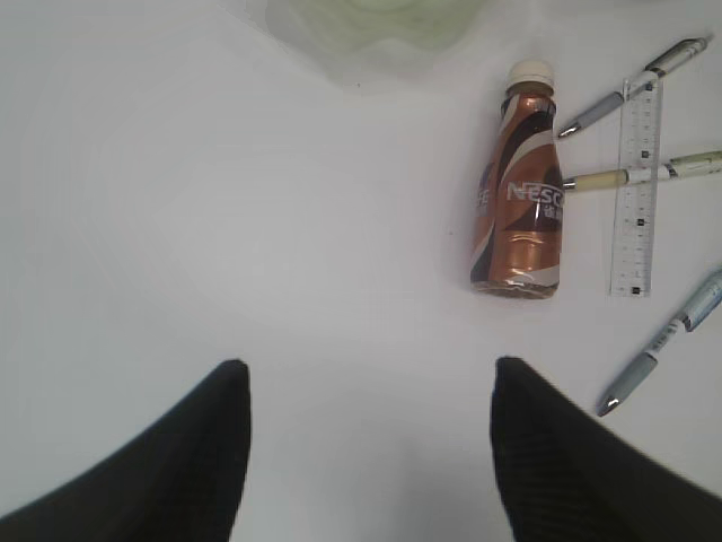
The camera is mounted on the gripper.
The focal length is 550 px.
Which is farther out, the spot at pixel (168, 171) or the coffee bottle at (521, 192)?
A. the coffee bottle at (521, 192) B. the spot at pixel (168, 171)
B.
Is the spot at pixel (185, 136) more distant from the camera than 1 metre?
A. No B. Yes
A.
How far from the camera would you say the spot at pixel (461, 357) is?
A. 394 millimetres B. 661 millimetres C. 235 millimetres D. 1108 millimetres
A.
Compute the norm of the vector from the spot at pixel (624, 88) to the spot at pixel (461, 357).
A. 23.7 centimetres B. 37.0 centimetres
A.
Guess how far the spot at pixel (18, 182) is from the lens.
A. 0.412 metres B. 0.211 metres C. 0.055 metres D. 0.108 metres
A.
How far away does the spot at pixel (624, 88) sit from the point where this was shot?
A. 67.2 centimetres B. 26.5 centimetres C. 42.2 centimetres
C.
